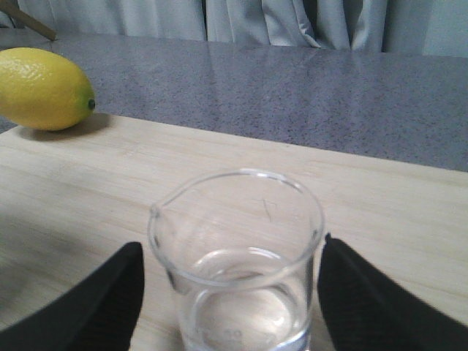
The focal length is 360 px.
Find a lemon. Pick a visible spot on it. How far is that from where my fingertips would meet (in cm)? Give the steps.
Where the fingertips would meet: at (238, 264), depth ≈ 11.7 cm
Lemon: at (46, 91), depth ≈ 26.2 cm
Forward = object depth − fingertip depth = 26.2 − 11.7 = 14.5 cm
Right of the fingertips ≈ -13.9 cm
Down from the fingertips ≈ -8.7 cm
Straight-line distance = √(forward² + right² + down²) = √(14.5² + (-13.9)² + (-8.7)²) = 21.9 cm
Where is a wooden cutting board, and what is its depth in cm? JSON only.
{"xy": [80, 186], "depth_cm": 22.4}
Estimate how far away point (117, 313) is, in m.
0.090
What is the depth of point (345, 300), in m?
0.096
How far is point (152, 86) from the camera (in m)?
0.435
